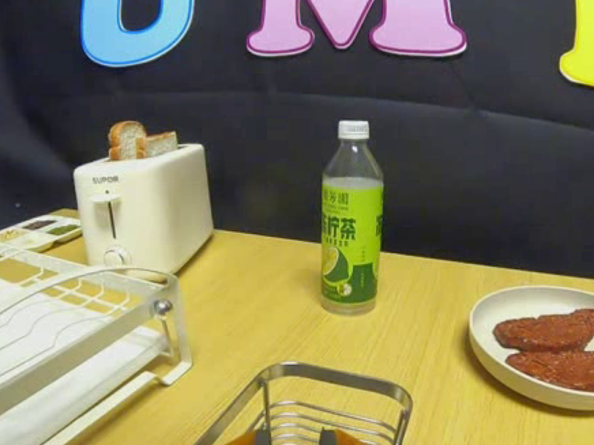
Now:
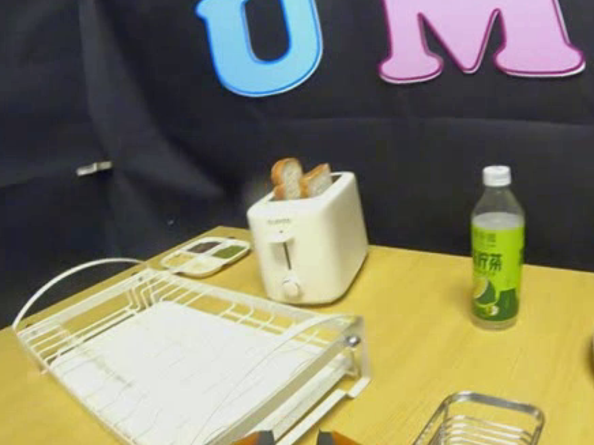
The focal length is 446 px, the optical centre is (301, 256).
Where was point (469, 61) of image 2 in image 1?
[342, 37]
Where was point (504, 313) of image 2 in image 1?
[359, 294]
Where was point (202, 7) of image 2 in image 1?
out of view
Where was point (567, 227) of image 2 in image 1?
[435, 214]
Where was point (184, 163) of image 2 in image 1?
[35, 138]
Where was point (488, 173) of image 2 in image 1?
[344, 126]
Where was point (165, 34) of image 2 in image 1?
[43, 1]
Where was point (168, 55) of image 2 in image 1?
[40, 22]
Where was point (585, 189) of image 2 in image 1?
[455, 175]
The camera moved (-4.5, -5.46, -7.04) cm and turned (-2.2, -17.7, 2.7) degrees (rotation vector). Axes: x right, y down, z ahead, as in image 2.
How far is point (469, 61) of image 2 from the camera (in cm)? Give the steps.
In image 1: (342, 37)
Lens distortion: too large to triangulate
Estimated depth: about 59.9 cm
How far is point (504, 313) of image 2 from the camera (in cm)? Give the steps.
In image 1: (359, 294)
Lens distortion: too large to triangulate
Estimated depth: about 46.2 cm
